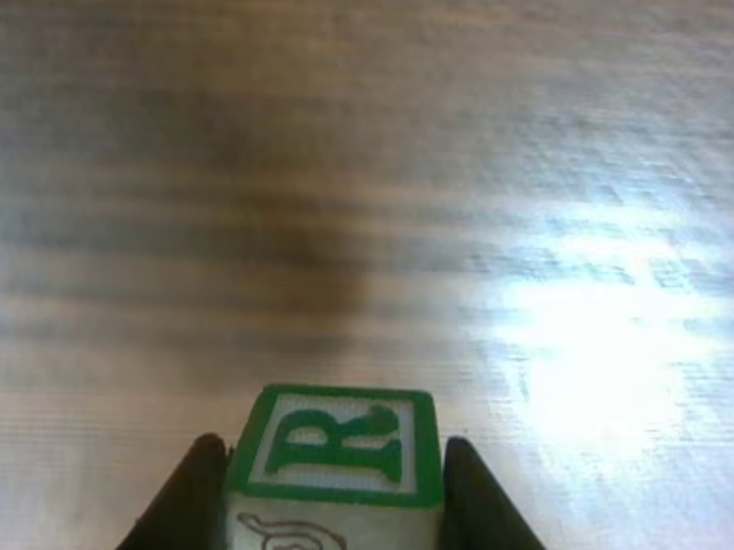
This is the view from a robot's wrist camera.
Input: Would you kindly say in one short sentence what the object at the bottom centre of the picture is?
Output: It is a toy letter block with a green border and a green letter R on top.
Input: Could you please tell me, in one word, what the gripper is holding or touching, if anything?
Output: Block
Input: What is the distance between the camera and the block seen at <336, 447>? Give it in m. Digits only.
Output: 0.084
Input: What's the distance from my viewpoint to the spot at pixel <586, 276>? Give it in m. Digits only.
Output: 0.117
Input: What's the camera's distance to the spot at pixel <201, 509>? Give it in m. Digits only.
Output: 0.073
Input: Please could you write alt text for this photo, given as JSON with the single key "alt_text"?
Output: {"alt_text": "A green and white letter block between two dark gripper fingers, above a shiny brown surface with a bright reflection on the right."}
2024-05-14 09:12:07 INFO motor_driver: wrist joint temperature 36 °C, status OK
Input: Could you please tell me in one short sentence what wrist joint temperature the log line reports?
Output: The wrist joint temperature is 36 °C.
